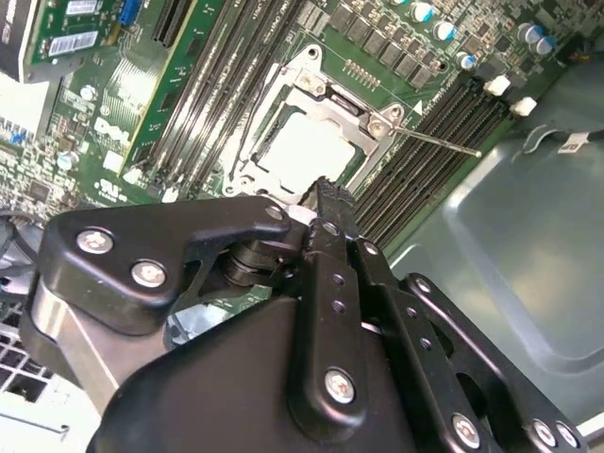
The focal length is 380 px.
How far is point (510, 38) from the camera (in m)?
0.190
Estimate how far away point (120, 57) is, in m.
0.194
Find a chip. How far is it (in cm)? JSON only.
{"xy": [374, 44], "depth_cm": 18.5}
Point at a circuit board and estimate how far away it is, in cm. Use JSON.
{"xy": [269, 96], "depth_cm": 20.4}
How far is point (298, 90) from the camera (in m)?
0.198
